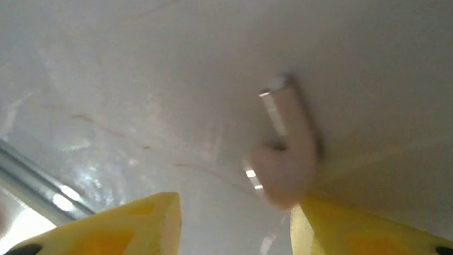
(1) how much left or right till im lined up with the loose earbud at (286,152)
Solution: Right 12 mm
